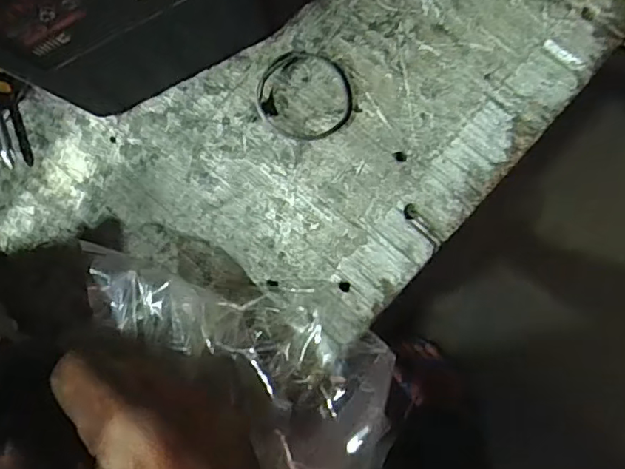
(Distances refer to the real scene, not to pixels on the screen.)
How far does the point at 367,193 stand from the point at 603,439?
1341mm

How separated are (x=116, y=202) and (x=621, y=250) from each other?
1296 mm

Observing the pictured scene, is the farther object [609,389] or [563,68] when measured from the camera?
[609,389]

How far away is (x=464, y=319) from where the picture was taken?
3.782 feet

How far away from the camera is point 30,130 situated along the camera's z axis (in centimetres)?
31.2

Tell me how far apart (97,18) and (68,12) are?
0.47 inches

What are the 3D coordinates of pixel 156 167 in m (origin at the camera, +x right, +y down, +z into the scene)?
(-0.083, -0.036, 0.302)

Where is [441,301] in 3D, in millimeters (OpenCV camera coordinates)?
(269, 139, 1183)

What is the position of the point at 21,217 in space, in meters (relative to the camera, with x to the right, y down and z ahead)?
(-0.158, -0.009, 0.309)

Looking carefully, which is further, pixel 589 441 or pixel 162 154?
pixel 589 441

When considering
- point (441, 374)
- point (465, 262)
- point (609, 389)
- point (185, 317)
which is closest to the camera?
point (185, 317)

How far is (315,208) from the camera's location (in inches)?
11.40

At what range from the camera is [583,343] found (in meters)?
1.39

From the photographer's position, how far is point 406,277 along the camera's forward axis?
281 mm

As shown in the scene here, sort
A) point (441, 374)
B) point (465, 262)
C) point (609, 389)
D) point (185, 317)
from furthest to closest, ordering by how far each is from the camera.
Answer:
1. point (609, 389)
2. point (465, 262)
3. point (441, 374)
4. point (185, 317)

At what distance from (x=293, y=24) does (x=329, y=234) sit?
11.2 centimetres

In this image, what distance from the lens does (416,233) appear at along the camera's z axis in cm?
28.3

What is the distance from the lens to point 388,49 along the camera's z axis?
11.44 inches

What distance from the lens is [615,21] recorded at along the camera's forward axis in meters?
0.28

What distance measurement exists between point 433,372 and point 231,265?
847 millimetres

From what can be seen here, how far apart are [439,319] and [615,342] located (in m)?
0.49

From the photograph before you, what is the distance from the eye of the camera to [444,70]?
0.940 ft

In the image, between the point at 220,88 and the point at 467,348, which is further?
the point at 467,348
